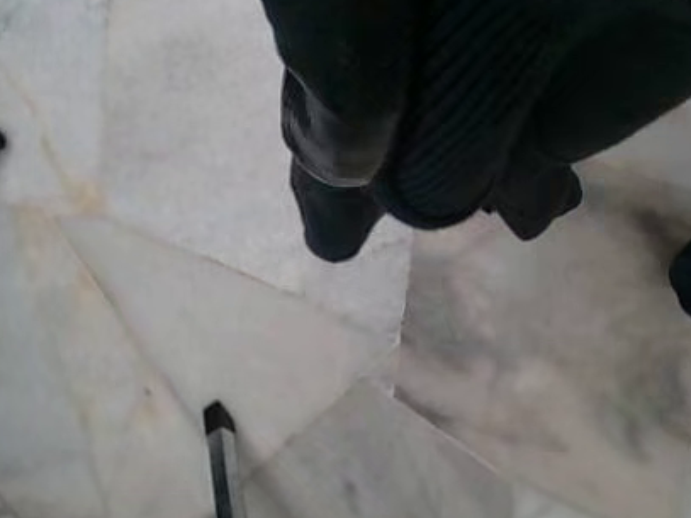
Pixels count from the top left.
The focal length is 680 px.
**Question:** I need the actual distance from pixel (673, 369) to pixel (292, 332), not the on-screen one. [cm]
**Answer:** 35.7

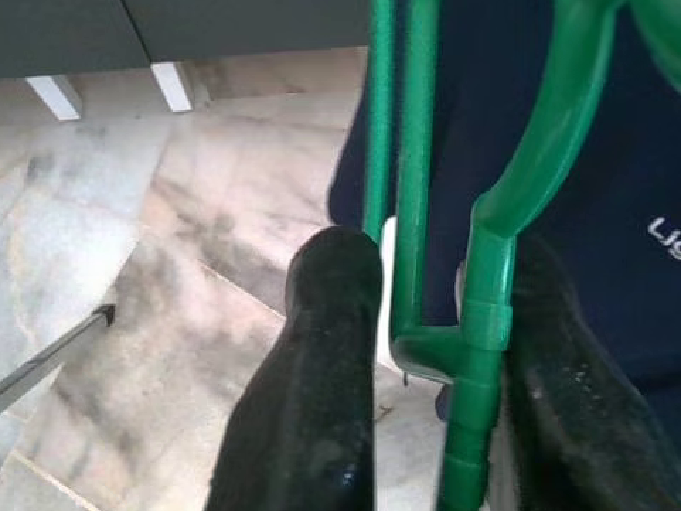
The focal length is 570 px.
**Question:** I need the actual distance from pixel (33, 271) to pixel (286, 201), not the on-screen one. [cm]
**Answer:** 35.8

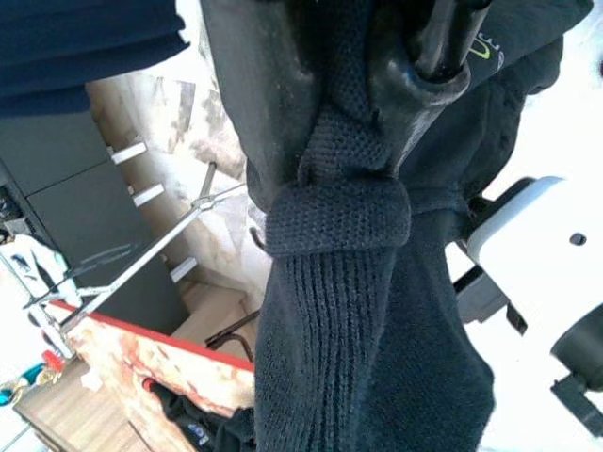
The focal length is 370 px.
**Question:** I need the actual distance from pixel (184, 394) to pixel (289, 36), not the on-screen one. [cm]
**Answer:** 86.7

